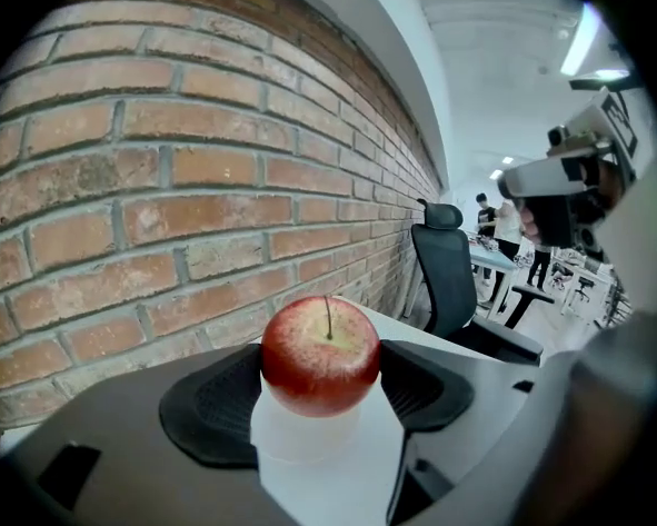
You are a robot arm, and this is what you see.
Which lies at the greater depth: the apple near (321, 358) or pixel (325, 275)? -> pixel (325, 275)
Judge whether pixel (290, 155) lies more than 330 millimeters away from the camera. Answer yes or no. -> no
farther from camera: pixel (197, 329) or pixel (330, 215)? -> pixel (330, 215)
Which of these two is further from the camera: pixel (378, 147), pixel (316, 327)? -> pixel (378, 147)
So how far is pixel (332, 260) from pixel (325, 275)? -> ~40 millimeters
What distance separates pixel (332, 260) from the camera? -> ~394 millimeters
